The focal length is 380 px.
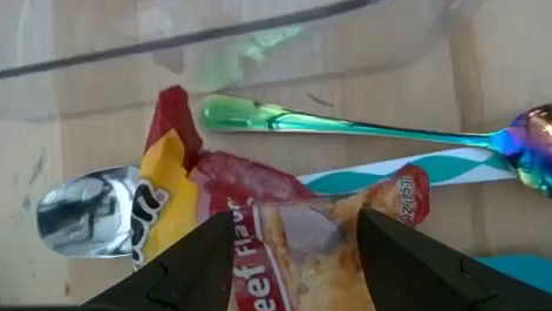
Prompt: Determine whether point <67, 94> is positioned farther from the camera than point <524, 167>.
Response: yep

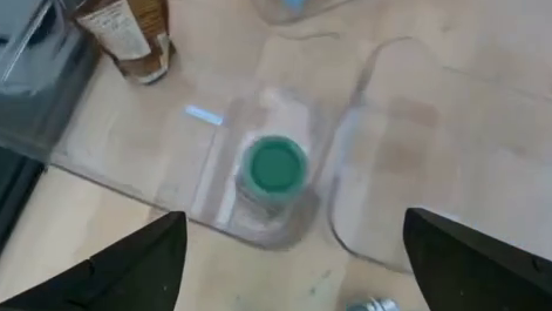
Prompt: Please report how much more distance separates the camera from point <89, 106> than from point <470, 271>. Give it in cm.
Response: 28.2 cm

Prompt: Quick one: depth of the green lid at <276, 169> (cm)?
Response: 24.6 cm

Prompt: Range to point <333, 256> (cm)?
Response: 34.1 cm

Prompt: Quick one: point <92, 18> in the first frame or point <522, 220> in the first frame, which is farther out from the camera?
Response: point <92, 18> in the first frame

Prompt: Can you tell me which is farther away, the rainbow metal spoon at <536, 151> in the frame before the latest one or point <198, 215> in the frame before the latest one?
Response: the rainbow metal spoon at <536, 151> in the frame before the latest one

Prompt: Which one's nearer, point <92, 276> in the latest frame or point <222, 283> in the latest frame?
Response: point <92, 276> in the latest frame

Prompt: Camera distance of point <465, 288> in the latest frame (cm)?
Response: 8.2 cm

